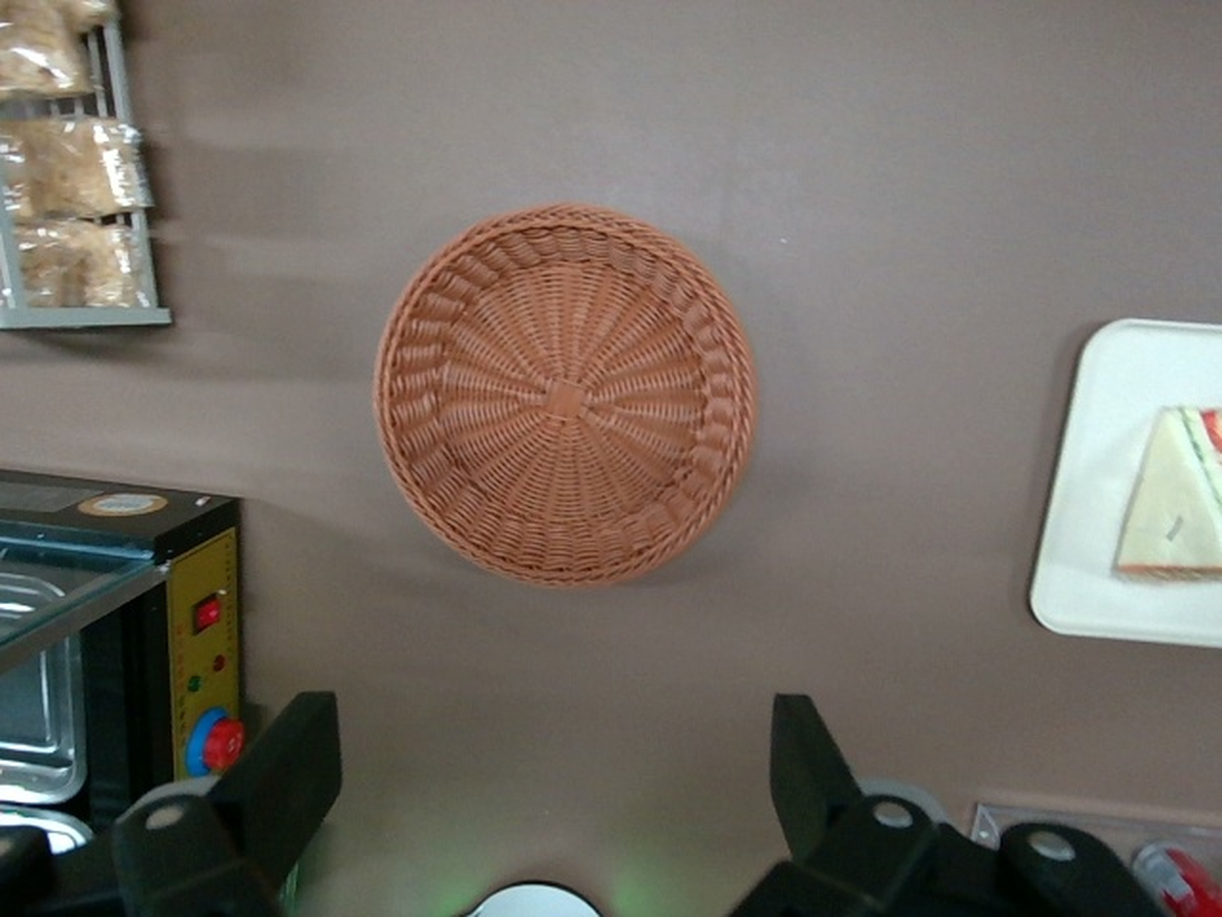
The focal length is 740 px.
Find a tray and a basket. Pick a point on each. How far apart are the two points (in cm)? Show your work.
Tray: pixel (1138, 367), depth ≈ 58.6 cm
Basket: pixel (566, 381), depth ≈ 60.5 cm
Offset in the image plane ≈ 45.7 cm
Depth offset = 60.5 - 58.6 = 1.9 cm
Distance = sqrt(offset in the image plane^2 + depth offset^2) = sqrt(45.7^2 + 1.9^2) = 45.7 cm
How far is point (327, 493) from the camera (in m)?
0.651
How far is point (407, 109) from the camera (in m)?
0.576
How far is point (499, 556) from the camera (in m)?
0.603
